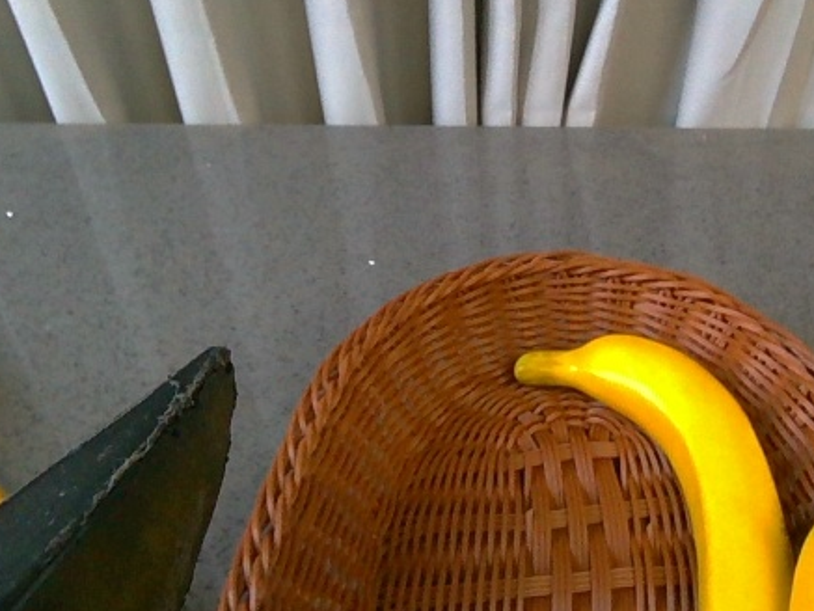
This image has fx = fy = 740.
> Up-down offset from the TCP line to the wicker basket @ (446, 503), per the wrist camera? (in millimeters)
Moving 217 millimeters down aligns it.
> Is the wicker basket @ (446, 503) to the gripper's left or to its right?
The answer is left.
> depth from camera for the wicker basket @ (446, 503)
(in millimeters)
Approximately 337 millimeters.
